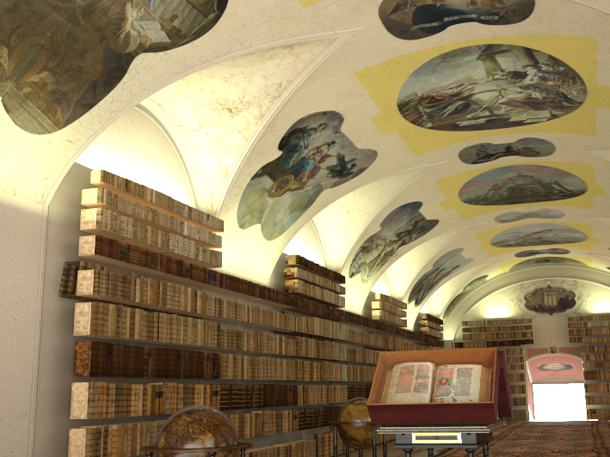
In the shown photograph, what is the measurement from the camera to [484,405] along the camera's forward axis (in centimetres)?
716

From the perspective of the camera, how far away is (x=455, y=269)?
32.3m

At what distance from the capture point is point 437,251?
28.3 m

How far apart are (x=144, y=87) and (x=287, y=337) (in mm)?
8478

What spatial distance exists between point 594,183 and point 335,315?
8.24 m

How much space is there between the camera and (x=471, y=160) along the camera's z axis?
19801 millimetres

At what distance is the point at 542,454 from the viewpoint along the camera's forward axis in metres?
17.3

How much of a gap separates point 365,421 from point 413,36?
724 cm

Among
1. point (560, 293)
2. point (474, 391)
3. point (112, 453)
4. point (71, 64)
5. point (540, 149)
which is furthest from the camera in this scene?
point (560, 293)

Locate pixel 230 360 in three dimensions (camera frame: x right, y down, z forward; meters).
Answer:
(-1.41, 2.50, 14.55)

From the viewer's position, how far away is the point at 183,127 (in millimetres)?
14314

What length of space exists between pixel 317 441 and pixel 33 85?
35.5 feet

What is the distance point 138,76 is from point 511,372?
98.7ft

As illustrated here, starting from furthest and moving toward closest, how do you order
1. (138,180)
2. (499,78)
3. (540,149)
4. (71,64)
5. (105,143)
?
(540,149) → (499,78) → (138,180) → (105,143) → (71,64)

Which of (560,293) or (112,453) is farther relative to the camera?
(560,293)

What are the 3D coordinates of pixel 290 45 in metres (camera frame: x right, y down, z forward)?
(-0.23, -2.97, 12.38)

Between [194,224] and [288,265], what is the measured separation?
5027 millimetres

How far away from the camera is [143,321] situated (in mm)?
11902

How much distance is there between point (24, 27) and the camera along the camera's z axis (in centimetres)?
919

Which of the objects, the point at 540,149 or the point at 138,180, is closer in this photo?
the point at 138,180

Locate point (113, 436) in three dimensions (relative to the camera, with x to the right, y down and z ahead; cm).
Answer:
(-270, 295, 1095)

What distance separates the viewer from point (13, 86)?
961cm
